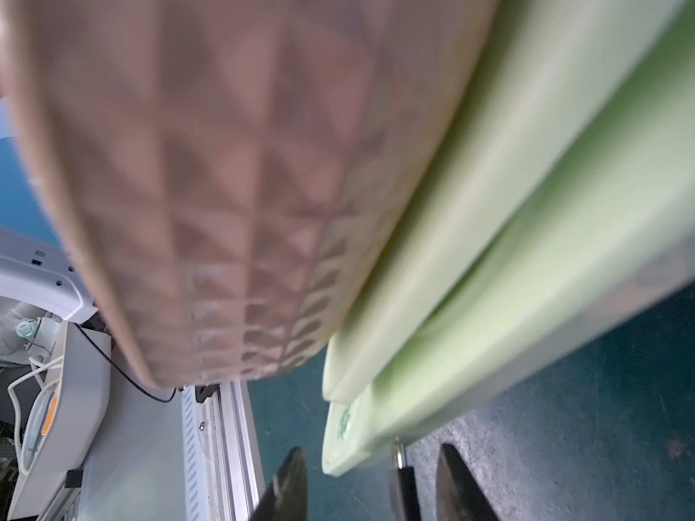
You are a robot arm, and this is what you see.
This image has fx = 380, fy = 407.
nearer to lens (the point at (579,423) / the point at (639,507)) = The point at (639,507)
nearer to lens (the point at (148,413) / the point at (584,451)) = The point at (584,451)
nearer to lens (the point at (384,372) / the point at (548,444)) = The point at (384,372)
